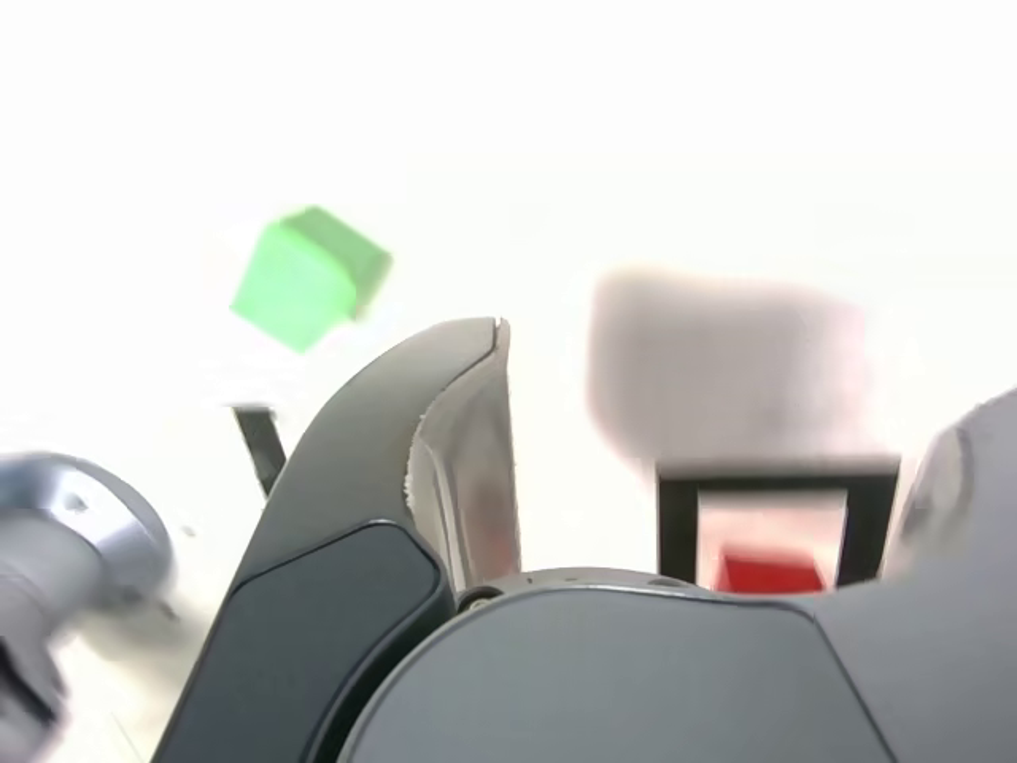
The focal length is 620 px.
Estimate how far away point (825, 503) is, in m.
0.266
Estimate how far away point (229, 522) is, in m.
0.322
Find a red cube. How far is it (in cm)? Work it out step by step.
Location: (769, 569)
Edge pixels: (721, 571), (821, 577)
Size in the image = sqrt((821 - 721)**2 + (577 - 571)**2) = 100 px
Real size ~ 4.5 cm
Depth = focal length * real size / size in the image = 620 * 4.5 / 100 = 27.9 cm
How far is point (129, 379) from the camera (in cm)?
29.1
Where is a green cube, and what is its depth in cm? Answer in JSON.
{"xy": [307, 277], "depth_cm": 21.1}
